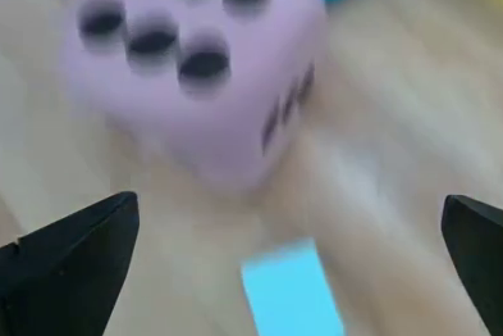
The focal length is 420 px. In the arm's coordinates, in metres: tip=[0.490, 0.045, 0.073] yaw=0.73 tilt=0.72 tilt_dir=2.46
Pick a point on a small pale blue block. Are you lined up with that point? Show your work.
Small pale blue block: pixel (297, 318)
Where the gripper would land if it went straight down: (304, 244)
Error right in the image ≈ -0.004 m
Error up in the image ≈ -0.030 m
Image right, in the arm's axes = (cos(yaw), sin(yaw)) = (cos(0.73), sin(0.73)) = (0.745, 0.667)
Image up, in the arm's axes = (-sin(yaw), cos(yaw)) = (-0.667, 0.745)
Move = error right · image right + error up · image up = -0.004 · (0.745, 0.667) + (-0.030) · (-0.667, 0.745) = (0.017, -0.025) m
New position = tip + move = (0.490, 0.045) + (0.017, -0.025) = (0.507, 0.020) m
Length of the move = √(0.017² + (-0.025)²) = 0.030 m
Lined up (within 0.02 m)? 0.030 ≥ 0.02, so no
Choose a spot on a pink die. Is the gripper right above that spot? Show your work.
Pink die: pixel (197, 19)
Where the gripper would land if it went straight down: (304, 244)
Error right in the image ≈ -0.032 m
Error up in the image ≈ 0.065 m
Image right, in the arm's axes = (cos(yaw), sin(yaw)) = (cos(0.73), sin(0.73)) = (0.745, 0.667)
Image up, in the arm's axes = (-sin(yaw), cos(yaw)) = (-0.667, 0.745)
Move = error right · image right + error up · image up = -0.032 · (0.745, 0.667) + 0.065 · (-0.667, 0.745) = (-0.067, 0.027) m
New position = tip + move = (0.490, 0.045) + (-0.067, 0.027) = (0.423, 0.072) m
Length of the move = √((-0.067)² + 0.027²) = 0.072 m
Lined up (within 0.02 m)? 0.072 ≥ 0.02, so no
